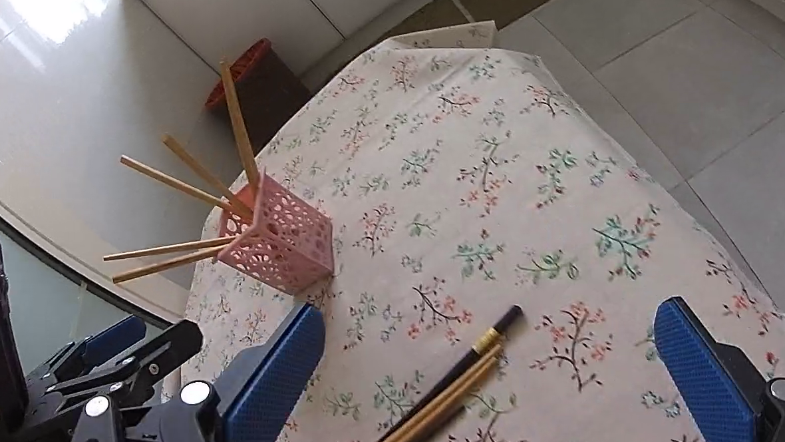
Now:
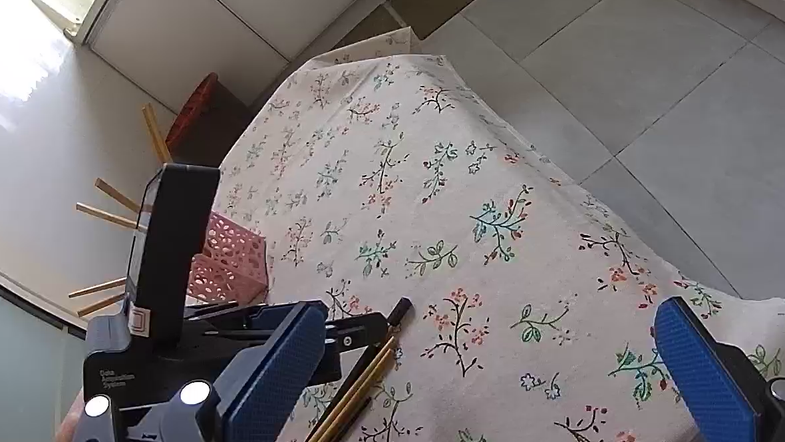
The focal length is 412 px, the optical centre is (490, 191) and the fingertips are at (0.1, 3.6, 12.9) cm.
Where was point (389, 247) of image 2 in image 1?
[495, 249]
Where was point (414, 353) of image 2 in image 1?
[523, 364]
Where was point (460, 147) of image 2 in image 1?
[579, 156]
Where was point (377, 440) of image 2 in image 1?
out of view
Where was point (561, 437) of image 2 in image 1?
out of view
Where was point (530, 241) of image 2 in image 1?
[658, 261]
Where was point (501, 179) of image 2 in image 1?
[627, 195]
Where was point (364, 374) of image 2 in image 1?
[460, 381]
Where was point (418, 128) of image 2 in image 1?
[528, 129]
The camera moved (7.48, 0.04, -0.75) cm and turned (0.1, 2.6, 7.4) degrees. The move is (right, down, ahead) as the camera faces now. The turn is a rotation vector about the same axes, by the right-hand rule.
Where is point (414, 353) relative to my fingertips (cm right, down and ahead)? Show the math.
Same point in image 1: (523, 364)
Lens distortion: too large to triangulate
Estimated depth ≈ 25.7 cm
Right of the camera ≈ -5.1 cm
Down from the camera ≈ 10.8 cm
Offset = (right, down, depth) − fingertips = (-5.1, 10.8, 25.7) − (0.1, 3.6, 12.9) = (-5.2, 7.2, 12.8) cm
Between the fingers? no
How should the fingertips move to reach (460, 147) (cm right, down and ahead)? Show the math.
Same point in image 1: (579, 156)
Lens distortion: small
Corrected for the turn = (579, 156) rotated by (-0.1, -2.6, -7.4) degrees = (555, 147)
Disparity in x = 555 − 460 = 95 px
Pixels from centre = 555 − 490 = 65 px
Depth = (focal length × move right − pixels from centre × move ahead) / disparity = (412 × 7.48 − 65 × (-0.75)) / 95 = (3081.76 − (-48.75)) / 95 = 3130.51 / 95 = 33.0 cm
Right of the camera = (x − centre x) × depth / focal length = (460 − 490) × 33.0 / 412 = -2.4 cm
Down from the camera = (y − centre y) × depth / focal length = (147 − 191) × 33.0 / 412 = -3.5 cm
Offset = (right, down, depth) − fingertips = (-2.4, -3.5, 33.0) − (0.1, 3.6, 12.9) = (-2.5, -7.1, 20.1) cm
Between the fingers? no
